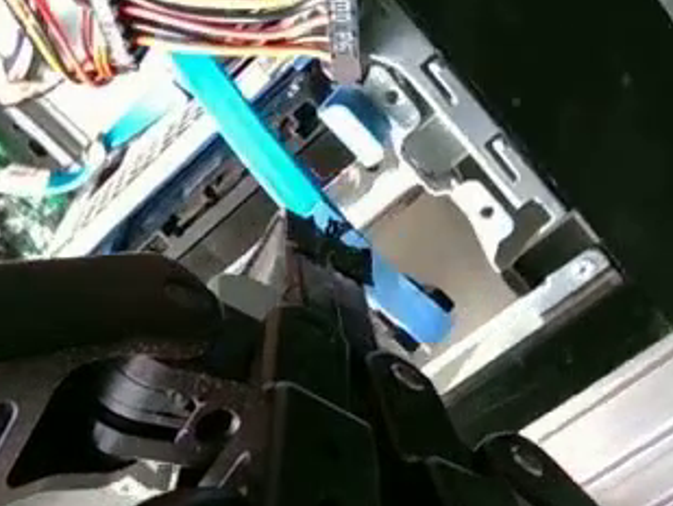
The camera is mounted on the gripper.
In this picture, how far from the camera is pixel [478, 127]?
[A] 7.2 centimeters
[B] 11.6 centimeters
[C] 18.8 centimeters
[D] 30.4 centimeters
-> C
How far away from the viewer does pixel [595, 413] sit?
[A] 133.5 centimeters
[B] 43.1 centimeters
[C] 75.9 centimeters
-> B
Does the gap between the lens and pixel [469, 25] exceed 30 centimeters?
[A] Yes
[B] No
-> B
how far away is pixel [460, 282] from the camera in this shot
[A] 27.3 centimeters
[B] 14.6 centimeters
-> A
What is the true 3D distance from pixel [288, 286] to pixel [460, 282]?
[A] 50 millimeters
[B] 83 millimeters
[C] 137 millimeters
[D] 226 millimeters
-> C
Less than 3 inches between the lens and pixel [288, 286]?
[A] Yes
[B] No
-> B
